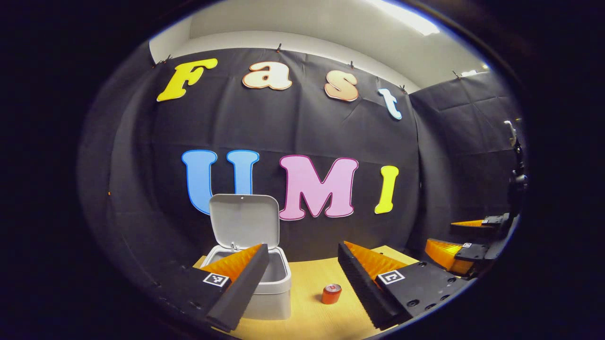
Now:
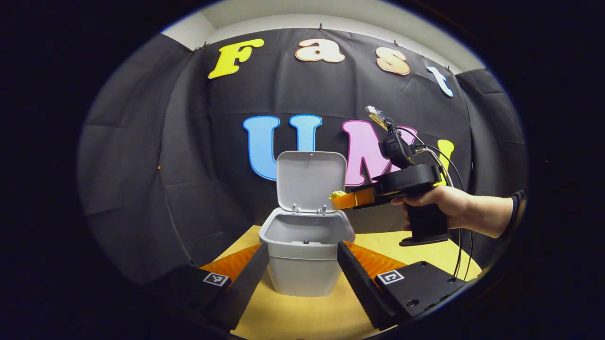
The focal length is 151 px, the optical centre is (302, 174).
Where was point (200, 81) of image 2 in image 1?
[149, 103]
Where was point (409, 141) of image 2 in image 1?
[351, 171]
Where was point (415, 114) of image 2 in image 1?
[357, 142]
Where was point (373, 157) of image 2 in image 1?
[312, 192]
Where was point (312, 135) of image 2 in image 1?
[249, 172]
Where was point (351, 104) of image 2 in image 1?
[291, 137]
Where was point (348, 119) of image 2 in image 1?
[286, 154]
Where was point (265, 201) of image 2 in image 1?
[209, 235]
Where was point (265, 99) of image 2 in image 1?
[204, 131]
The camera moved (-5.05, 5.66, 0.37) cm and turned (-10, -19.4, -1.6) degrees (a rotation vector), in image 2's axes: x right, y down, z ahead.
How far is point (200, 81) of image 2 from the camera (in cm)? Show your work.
Same point in image 1: (149, 103)
Lens distortion: too large to triangulate
Estimated depth: about 51.7 cm
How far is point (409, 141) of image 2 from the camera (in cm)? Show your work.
Same point in image 1: (351, 171)
Lens distortion: too large to triangulate
Estimated depth: about 54.5 cm
